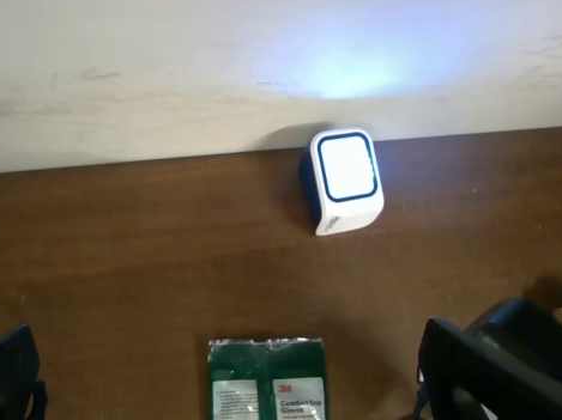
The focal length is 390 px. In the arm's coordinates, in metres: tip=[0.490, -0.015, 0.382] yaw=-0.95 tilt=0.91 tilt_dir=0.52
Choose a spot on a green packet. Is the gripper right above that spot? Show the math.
Green packet: pixel (269, 372)
Where the gripper would land: (189, 381)
Error right in the image ≈ 0.093 m
Error up in the image ≈ 0.010 m
Image right, in the arm's axes = (cos(yaw), sin(yaw)) = (cos(-0.95), sin(-0.95)) = (0.582, -0.813)
Image up, in the arm's axes = (-sin(yaw), cos(yaw)) = (0.813, 0.582)
Move = error right × image right + error up × image up = 0.093 × (0.582, -0.813) + 0.010 × (0.813, 0.582) = (0.062, -0.070) m
Target = tip + move = (0.490, -0.015) + (0.062, -0.070) = (0.552, -0.085) m
Length of the move = √(0.062² + (-0.070)²) = 0.094 m
Lined up (within 0.02 m)? 0.094 ≥ 0.02, so no
